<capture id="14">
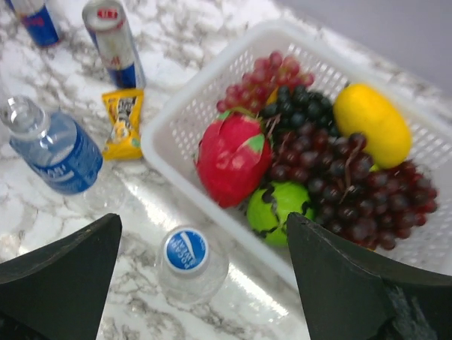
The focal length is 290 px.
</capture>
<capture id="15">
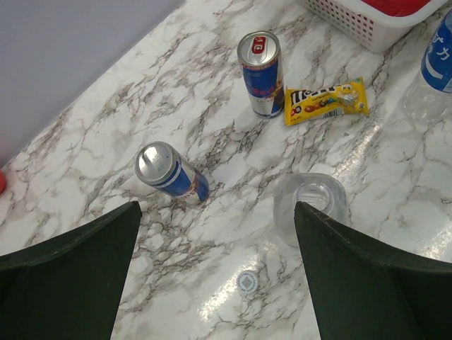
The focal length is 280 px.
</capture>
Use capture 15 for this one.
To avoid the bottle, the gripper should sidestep left.
